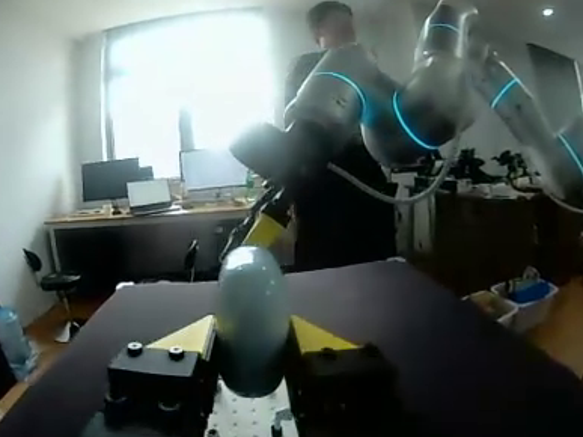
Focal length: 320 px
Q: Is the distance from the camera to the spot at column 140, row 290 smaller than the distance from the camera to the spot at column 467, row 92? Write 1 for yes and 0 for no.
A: 0
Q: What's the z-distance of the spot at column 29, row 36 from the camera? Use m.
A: 1.55
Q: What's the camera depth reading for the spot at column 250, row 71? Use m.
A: 2.65
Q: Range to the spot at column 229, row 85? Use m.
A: 2.65
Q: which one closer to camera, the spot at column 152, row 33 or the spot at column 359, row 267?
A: spot at column 359, row 267
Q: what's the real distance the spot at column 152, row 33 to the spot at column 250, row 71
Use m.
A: 1.05
